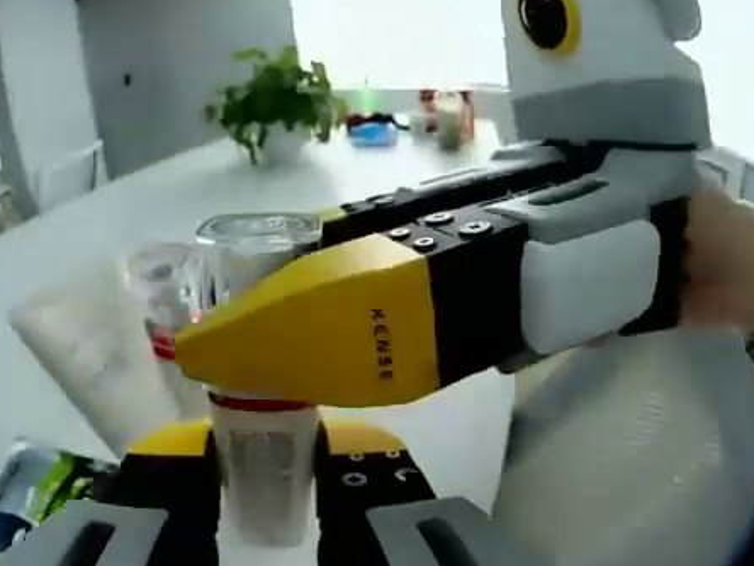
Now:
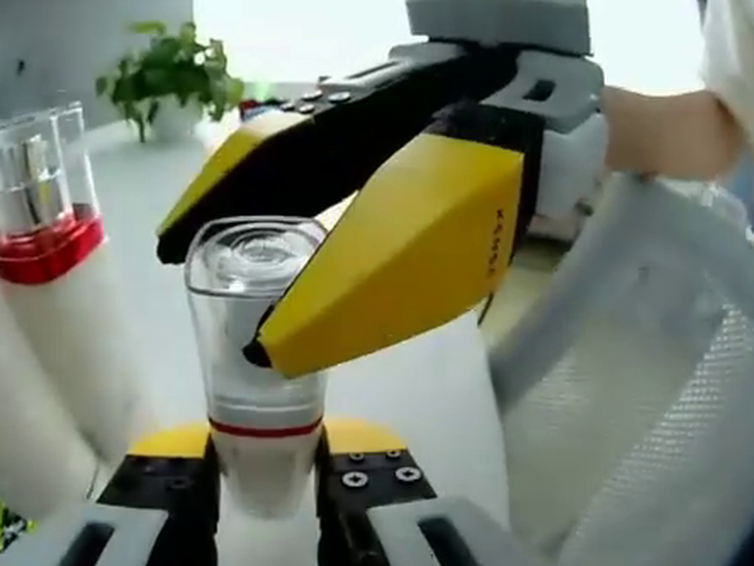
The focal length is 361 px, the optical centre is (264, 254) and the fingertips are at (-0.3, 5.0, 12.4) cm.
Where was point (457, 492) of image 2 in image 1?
[457, 493]
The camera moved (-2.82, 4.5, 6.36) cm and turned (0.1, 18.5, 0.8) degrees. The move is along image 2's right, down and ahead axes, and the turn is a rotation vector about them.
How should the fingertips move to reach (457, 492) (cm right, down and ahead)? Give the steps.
Same point in image 1: (457, 493)
Lens distortion: too large to triangulate
Estimated depth: about 13.2 cm
Right of the camera: about 9.7 cm
Down from the camera: about 11.9 cm
From the fingertips = (right, down, depth) - fingertips = (9.7, 11.9, 13.2) - (-0.3, 5.0, 12.4) = (10.0, 6.9, 0.8) cm
Between the fingers? no
